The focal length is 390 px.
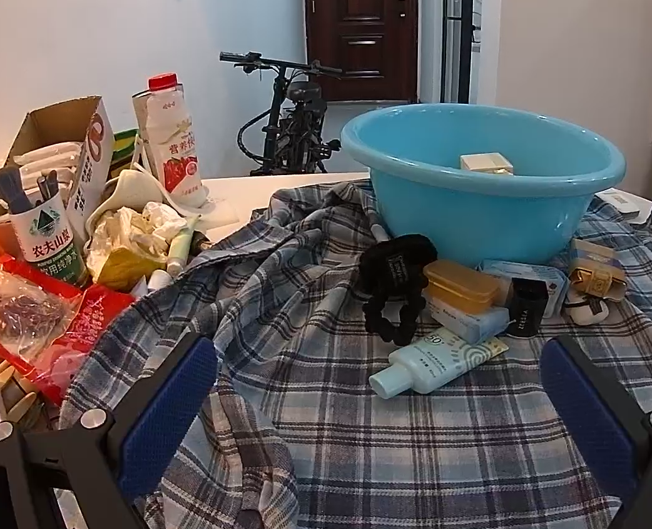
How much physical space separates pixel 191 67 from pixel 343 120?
7.361 feet

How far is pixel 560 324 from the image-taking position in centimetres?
28.6

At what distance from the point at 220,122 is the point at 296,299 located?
5.188 feet

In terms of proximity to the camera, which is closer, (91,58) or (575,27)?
(91,58)

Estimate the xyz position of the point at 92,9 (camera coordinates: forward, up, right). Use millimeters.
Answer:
(703, 630, -644)

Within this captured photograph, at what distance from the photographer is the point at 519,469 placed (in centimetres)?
19.3

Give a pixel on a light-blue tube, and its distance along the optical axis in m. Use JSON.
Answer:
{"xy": [437, 361], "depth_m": 0.253}

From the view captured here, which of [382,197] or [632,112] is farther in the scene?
[632,112]

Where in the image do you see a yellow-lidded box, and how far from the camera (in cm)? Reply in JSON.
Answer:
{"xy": [462, 286], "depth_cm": 27.5}

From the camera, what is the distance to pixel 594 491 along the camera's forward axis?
164 millimetres

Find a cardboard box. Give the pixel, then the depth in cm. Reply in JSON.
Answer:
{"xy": [65, 146], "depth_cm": 39.5}

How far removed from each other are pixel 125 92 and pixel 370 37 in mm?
3251

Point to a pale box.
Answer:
(487, 162)

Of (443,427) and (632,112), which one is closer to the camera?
(443,427)

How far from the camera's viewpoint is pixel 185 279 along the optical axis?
320 mm

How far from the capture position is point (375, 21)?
332.0 centimetres

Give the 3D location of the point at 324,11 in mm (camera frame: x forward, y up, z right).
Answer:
(3314, 2561, -89)

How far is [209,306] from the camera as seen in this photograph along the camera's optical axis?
0.289 meters

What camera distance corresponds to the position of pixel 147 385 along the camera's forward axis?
0.086 m

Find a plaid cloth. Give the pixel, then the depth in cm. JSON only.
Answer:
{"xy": [378, 433], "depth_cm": 23.3}

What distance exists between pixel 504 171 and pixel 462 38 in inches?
88.01

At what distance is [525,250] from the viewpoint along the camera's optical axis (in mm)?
303

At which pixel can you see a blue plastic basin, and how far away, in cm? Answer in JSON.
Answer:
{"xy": [481, 208], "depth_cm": 27.9}
